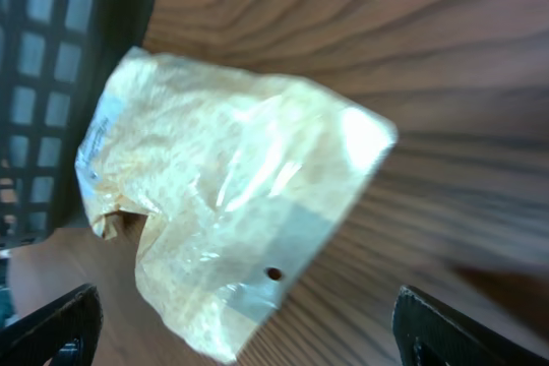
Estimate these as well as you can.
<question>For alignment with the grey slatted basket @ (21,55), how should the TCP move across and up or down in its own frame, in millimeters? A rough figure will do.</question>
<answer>left by 147 / up by 58</answer>
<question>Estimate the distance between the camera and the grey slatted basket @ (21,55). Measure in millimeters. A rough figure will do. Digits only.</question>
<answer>213</answer>
